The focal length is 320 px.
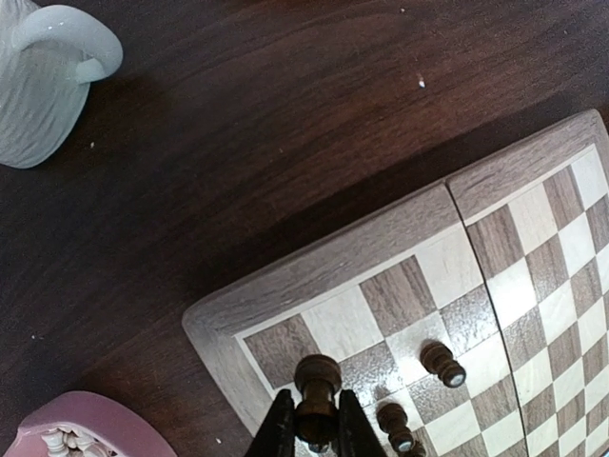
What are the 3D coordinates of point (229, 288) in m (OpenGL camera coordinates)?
(-0.040, -0.024, -0.147)

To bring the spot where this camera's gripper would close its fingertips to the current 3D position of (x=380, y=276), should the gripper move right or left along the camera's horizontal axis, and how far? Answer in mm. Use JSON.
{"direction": "right", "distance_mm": 29}

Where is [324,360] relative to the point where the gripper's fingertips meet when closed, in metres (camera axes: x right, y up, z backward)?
(0.003, 0.010, -0.013)

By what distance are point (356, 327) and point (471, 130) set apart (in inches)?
5.12

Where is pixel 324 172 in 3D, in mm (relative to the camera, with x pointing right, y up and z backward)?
(6, 34, -165)

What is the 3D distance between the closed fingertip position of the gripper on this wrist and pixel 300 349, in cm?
5.2

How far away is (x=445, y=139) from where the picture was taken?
0.17 m

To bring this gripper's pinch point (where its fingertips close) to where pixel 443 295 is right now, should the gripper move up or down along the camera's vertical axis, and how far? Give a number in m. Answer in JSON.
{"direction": "up", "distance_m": 0.025}

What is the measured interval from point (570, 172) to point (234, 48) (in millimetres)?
211

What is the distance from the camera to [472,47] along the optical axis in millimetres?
165

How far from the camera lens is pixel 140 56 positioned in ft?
0.52

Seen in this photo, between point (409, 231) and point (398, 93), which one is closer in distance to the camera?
point (409, 231)

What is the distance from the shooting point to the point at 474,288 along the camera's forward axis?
14.5 cm

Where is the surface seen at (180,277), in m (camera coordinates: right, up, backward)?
(-0.073, -0.022, -0.165)

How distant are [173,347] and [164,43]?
0.603ft

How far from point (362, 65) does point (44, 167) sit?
0.21m

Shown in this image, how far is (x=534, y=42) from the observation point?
0.544 feet

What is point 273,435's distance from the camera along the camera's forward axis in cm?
6.7

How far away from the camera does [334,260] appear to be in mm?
142

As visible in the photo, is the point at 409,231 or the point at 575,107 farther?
the point at 575,107

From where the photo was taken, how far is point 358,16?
16.2 cm

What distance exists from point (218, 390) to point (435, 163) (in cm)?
18.1

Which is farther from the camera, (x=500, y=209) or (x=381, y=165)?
(x=381, y=165)

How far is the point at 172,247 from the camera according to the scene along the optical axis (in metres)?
0.16

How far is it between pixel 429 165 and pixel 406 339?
0.09 m
